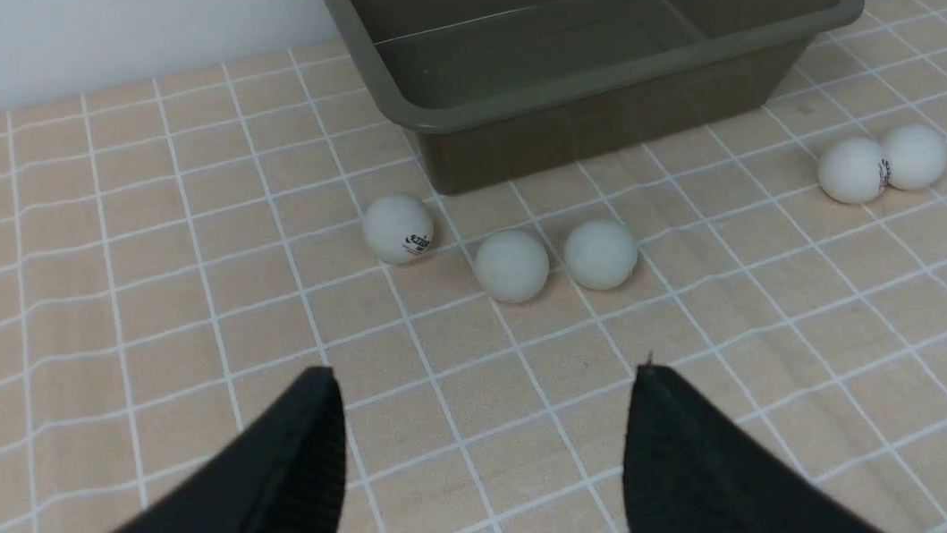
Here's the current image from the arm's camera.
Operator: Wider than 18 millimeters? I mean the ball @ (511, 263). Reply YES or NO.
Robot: YES
